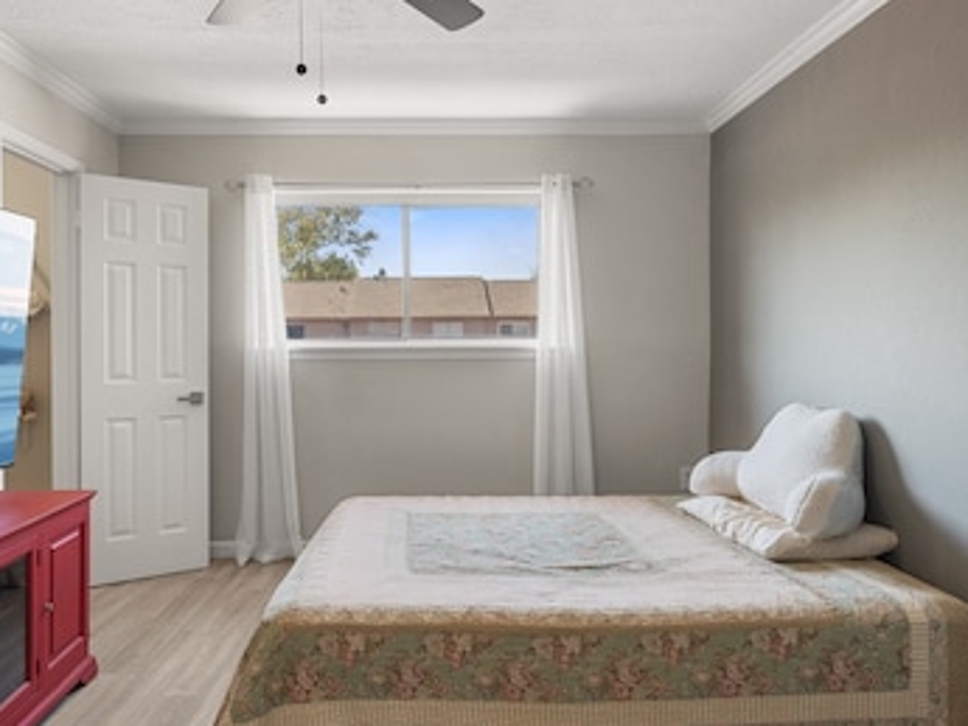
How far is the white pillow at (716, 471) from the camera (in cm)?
341.4
